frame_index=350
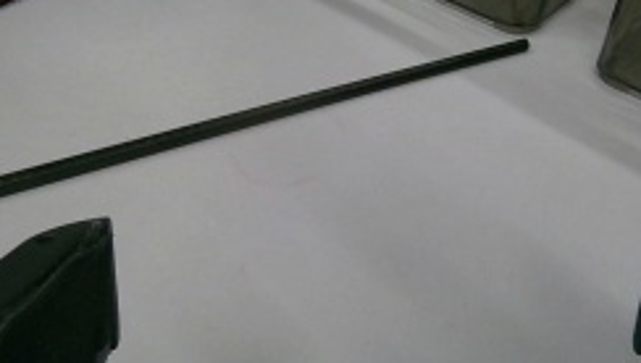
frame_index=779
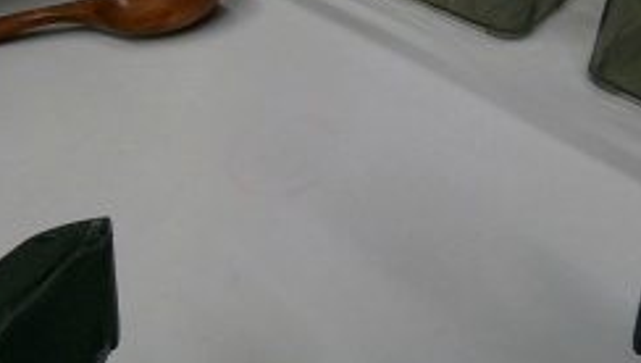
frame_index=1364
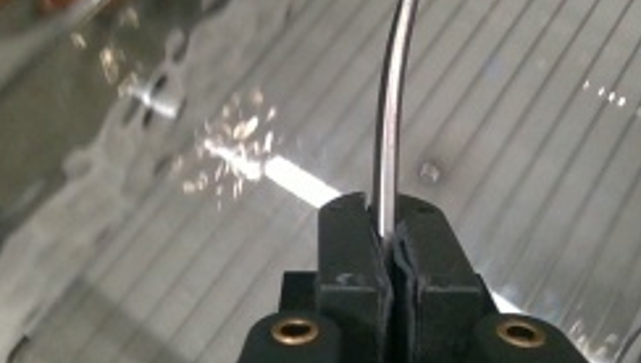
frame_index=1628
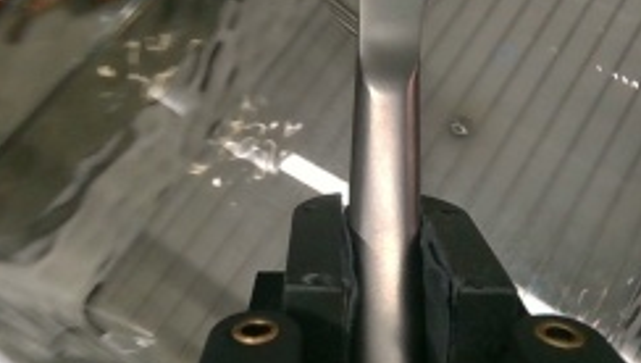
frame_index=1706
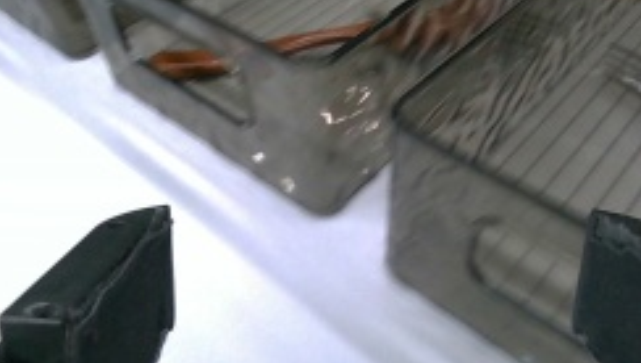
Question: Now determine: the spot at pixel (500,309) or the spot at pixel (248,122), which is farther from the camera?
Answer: The spot at pixel (248,122).

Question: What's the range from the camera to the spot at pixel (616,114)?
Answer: Approximately 26 centimeters.

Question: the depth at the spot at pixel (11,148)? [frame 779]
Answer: Approximately 22 centimeters.

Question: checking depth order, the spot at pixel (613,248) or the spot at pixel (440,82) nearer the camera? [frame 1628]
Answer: The spot at pixel (613,248).

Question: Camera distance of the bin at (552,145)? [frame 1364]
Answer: Approximately 19 centimeters.

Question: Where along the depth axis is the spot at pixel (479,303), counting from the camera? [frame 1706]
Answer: Approximately 18 centimeters.

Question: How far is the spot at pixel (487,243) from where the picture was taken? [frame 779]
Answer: Approximately 17 centimeters.

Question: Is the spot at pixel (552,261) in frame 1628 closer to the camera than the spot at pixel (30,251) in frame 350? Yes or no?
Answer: No.

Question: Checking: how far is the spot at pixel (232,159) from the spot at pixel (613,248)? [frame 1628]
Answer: Approximately 13 centimeters.

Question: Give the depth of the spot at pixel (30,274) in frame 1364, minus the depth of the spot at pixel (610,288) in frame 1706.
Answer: 8 centimeters.

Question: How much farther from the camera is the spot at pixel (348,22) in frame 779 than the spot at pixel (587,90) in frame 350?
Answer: 5 centimeters.

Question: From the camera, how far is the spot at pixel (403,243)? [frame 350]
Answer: Approximately 17 centimeters.

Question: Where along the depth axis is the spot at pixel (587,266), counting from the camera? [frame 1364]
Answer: Approximately 17 centimeters.

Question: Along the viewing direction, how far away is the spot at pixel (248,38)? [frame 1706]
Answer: Approximately 19 centimeters.

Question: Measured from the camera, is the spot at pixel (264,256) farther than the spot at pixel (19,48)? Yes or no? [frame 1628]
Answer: Yes.

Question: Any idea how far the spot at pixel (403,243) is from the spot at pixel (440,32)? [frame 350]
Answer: Approximately 10 centimeters.

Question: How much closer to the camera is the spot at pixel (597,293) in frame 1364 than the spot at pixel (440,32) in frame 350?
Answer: 6 centimeters.

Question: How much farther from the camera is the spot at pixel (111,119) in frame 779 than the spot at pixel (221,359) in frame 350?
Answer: 8 centimeters.

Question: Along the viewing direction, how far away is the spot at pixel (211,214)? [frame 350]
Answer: Approximately 18 centimeters.

